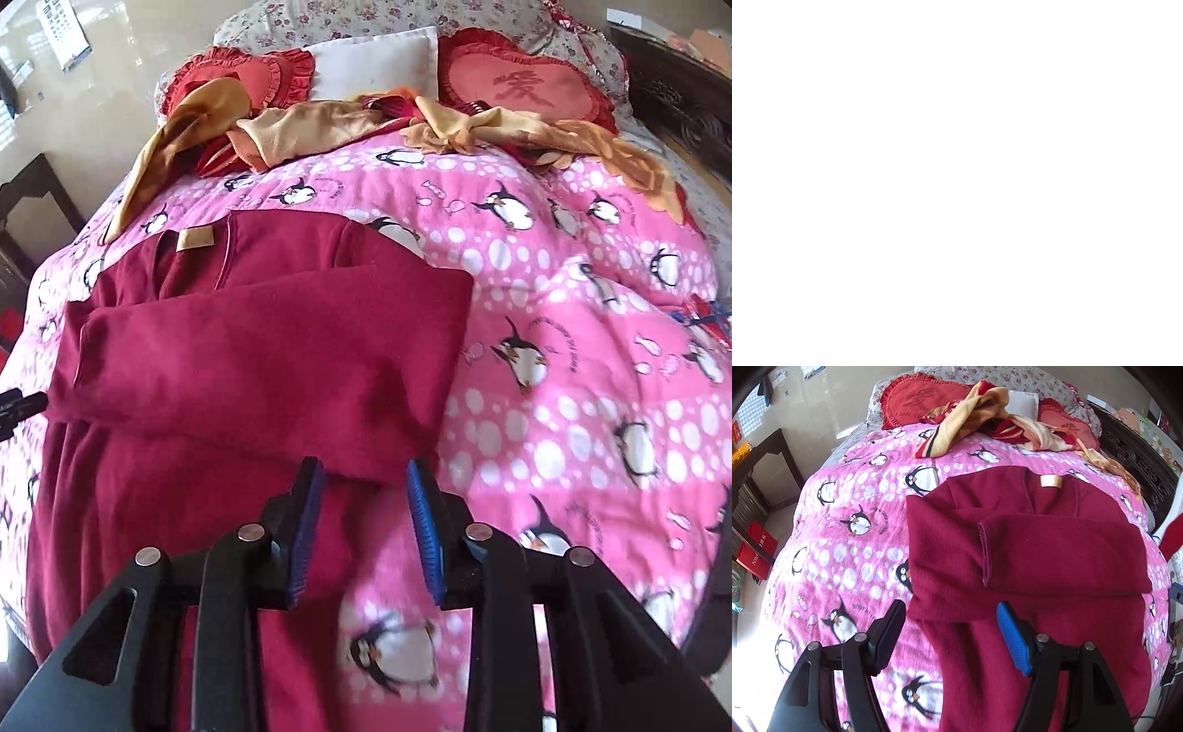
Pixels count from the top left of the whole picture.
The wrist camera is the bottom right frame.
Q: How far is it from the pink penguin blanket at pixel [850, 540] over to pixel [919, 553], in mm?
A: 98 mm
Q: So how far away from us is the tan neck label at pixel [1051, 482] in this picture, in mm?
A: 201 mm
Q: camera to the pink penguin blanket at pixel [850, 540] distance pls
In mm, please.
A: 196 mm
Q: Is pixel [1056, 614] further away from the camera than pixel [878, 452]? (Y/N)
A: N
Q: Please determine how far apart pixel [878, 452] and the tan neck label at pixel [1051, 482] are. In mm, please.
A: 337 mm
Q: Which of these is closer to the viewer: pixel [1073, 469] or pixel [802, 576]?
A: pixel [802, 576]
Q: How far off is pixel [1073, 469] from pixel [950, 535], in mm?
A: 299 mm
